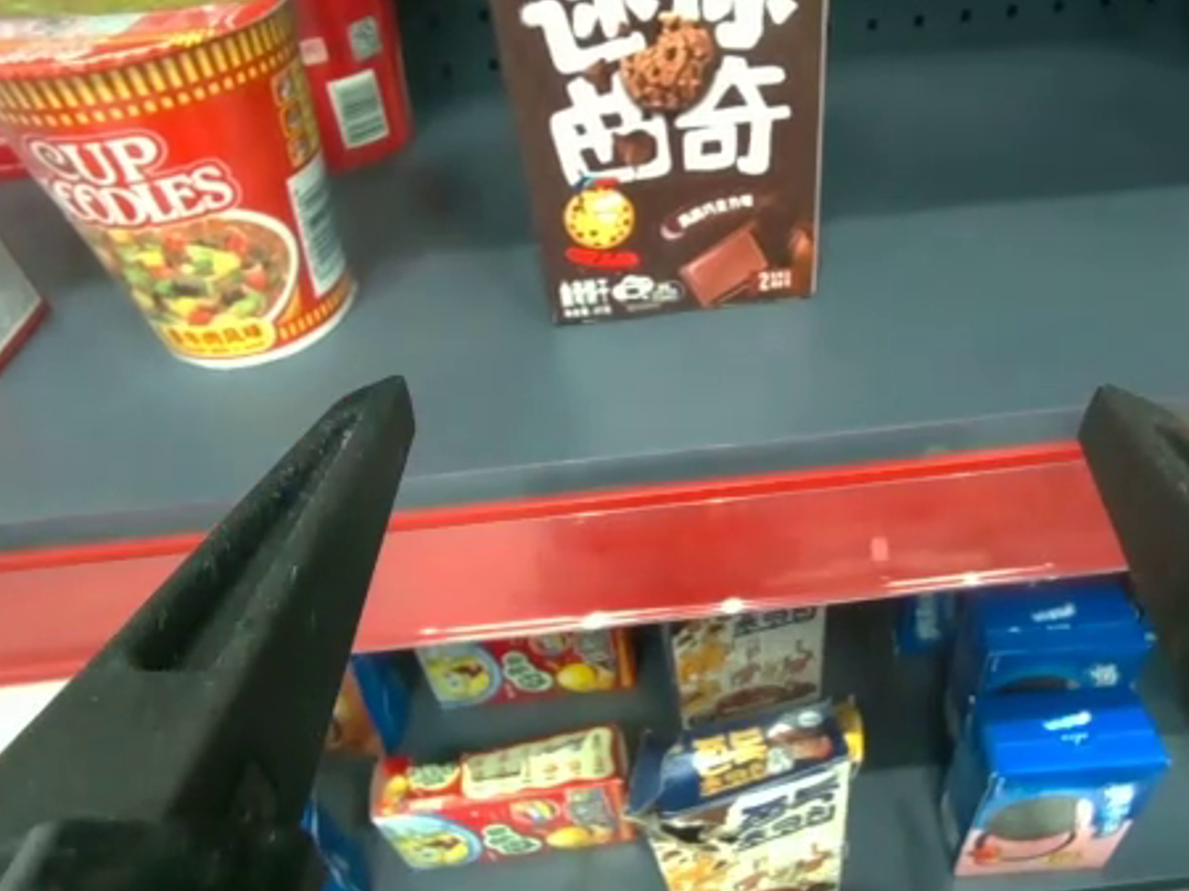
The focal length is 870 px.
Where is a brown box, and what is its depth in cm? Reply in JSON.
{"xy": [664, 67], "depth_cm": 22.0}
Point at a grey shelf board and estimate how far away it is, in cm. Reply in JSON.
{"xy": [1116, 220], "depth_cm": 30.6}
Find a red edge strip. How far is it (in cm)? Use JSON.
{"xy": [846, 532], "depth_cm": 23.0}
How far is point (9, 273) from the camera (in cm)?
28.2
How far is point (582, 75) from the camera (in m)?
0.219
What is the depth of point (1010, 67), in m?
0.410
